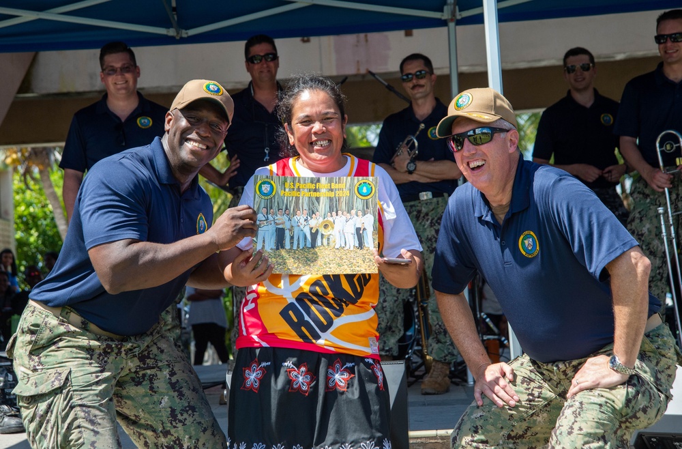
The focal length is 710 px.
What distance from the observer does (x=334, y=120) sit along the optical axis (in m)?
3.21

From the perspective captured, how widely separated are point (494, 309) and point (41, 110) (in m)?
6.96

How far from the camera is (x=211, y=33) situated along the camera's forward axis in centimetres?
668

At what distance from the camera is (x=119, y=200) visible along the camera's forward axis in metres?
2.95

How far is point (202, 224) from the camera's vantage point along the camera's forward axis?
11.4ft

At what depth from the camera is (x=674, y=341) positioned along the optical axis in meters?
3.20

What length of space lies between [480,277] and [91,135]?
563 centimetres

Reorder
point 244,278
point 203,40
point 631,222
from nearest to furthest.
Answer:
point 244,278 → point 631,222 → point 203,40

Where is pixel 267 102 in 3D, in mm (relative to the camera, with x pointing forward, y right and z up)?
(5793, -607, 999)

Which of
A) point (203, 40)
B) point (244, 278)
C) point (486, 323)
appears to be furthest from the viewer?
point (486, 323)

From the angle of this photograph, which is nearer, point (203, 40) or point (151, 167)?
point (151, 167)

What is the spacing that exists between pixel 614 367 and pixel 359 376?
105 centimetres

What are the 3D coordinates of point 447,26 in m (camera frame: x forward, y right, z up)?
(6.40, 0.97, 1.80)

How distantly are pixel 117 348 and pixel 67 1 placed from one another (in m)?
3.91

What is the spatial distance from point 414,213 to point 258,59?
1.79m

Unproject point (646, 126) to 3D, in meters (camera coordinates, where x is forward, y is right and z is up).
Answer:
(5.64, 2.44, 0.78)

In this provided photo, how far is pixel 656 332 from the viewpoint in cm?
317

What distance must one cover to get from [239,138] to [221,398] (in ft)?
6.76

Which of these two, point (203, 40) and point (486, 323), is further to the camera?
point (486, 323)

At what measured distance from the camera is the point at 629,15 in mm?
8570

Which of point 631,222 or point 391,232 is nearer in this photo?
point 391,232

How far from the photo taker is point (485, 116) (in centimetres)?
312

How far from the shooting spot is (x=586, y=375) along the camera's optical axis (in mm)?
2998
